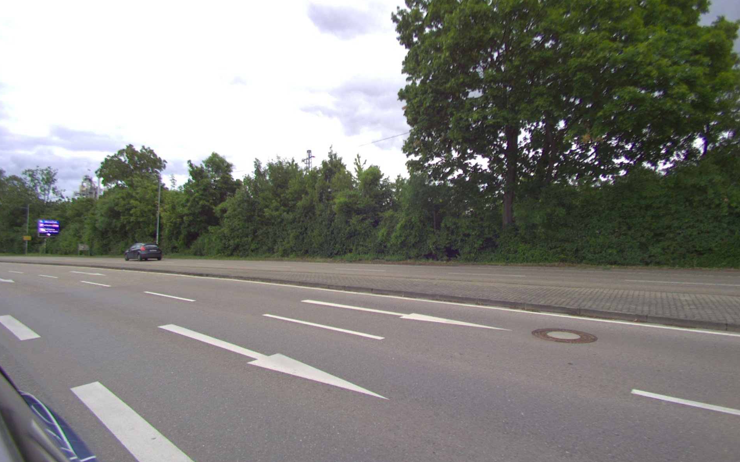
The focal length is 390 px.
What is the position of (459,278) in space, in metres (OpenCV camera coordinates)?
(3.03, 1.58, 13.24)

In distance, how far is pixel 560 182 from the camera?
1831cm

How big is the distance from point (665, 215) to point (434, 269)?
940 cm

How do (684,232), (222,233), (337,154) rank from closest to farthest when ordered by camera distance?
(684,232), (337,154), (222,233)

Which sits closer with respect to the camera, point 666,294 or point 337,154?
point 666,294

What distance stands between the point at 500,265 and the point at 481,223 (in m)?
2.63

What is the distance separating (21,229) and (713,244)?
88770 millimetres

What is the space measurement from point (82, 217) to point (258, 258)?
129 ft

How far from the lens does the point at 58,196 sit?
227 feet

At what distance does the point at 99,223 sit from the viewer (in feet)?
138

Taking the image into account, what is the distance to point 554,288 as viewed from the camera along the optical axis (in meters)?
9.39

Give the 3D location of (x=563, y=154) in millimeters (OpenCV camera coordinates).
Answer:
(9805, -3770, 19849)

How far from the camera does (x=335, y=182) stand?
26667mm

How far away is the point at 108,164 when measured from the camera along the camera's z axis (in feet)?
155

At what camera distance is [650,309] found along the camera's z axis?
672 centimetres

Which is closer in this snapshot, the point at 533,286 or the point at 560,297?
the point at 560,297

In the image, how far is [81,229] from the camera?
52347 mm

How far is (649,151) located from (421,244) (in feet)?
37.5

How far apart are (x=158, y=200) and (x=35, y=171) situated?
46392 mm

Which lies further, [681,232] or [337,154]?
[337,154]

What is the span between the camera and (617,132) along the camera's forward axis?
1681 cm

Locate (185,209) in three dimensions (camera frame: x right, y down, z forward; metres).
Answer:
(-17.01, -1.93, 35.66)

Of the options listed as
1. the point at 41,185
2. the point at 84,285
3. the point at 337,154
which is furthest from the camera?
the point at 41,185
